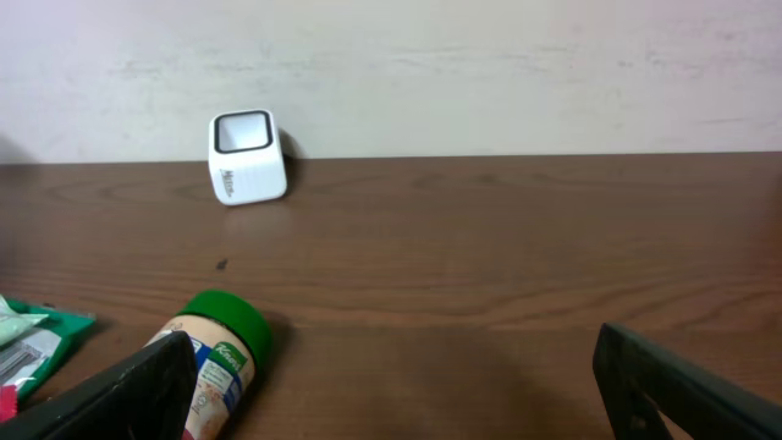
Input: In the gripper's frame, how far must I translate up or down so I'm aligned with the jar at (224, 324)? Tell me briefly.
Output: Go 9.1cm down.
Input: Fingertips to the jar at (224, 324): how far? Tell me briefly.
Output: That's about 18.5cm.
